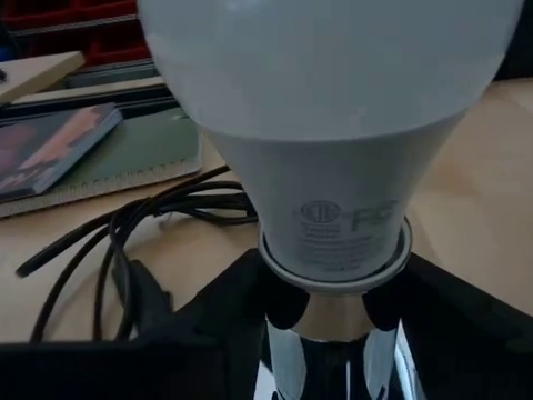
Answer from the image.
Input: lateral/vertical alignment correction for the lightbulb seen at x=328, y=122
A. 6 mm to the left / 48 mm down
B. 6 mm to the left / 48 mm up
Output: B.
